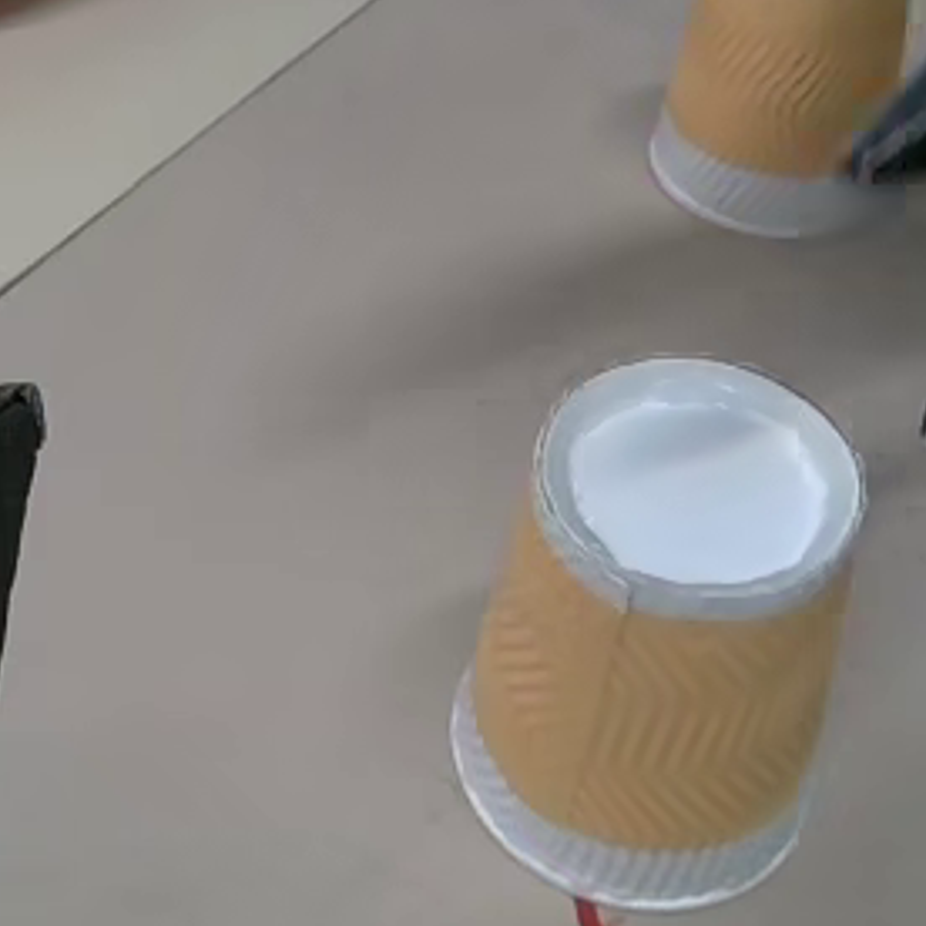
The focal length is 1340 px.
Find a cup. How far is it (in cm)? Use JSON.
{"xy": [649, 682], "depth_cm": 20.4}
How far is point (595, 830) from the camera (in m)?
0.228
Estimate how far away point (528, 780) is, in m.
0.234
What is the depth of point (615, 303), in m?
0.354
